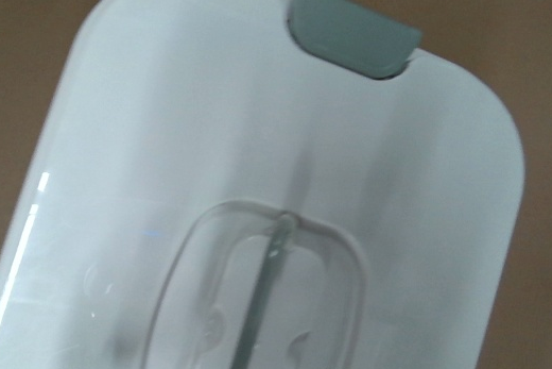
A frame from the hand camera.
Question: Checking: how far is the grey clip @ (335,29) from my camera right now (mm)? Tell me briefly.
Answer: It's 223 mm away.

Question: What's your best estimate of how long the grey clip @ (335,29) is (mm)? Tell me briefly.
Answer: Around 71 mm long.

